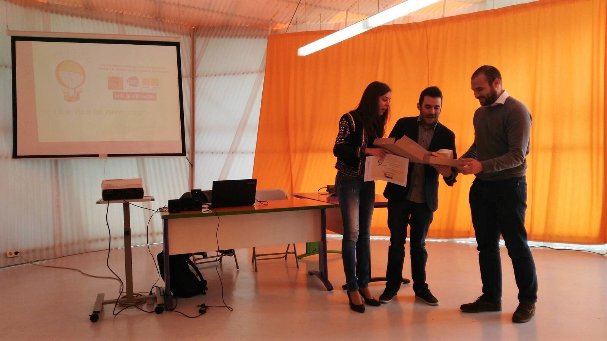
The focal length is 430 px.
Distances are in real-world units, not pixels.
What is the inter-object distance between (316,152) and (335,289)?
2.90m

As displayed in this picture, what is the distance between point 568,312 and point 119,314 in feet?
10.8

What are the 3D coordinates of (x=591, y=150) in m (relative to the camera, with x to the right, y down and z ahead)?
(3.30, -0.23, 4.93)

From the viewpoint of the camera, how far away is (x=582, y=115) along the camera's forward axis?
16.3 feet

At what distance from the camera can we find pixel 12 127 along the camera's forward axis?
503cm

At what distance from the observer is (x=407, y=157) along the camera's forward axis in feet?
9.76

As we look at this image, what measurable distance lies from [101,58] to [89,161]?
1355 millimetres

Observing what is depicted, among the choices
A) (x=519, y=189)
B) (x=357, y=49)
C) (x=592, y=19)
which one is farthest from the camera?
(x=357, y=49)

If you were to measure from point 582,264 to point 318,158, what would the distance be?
136 inches

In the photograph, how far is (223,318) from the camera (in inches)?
123

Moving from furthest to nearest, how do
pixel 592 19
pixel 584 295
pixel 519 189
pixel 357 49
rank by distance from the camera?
pixel 357 49, pixel 592 19, pixel 584 295, pixel 519 189

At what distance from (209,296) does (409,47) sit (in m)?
4.20

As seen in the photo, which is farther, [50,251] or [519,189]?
[50,251]

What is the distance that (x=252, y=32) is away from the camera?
664 centimetres

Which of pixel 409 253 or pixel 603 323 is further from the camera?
pixel 409 253

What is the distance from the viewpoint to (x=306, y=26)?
657 centimetres

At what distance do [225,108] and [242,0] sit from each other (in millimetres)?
1667

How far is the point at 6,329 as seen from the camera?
3037 millimetres

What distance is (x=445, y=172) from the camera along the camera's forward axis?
3.03m

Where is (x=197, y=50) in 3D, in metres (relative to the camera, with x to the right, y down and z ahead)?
(-1.63, -1.86, 6.61)

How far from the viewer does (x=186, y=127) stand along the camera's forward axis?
657 centimetres

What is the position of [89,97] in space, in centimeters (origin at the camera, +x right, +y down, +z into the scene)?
(-265, -91, 532)

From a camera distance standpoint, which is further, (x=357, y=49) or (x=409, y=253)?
(x=357, y=49)
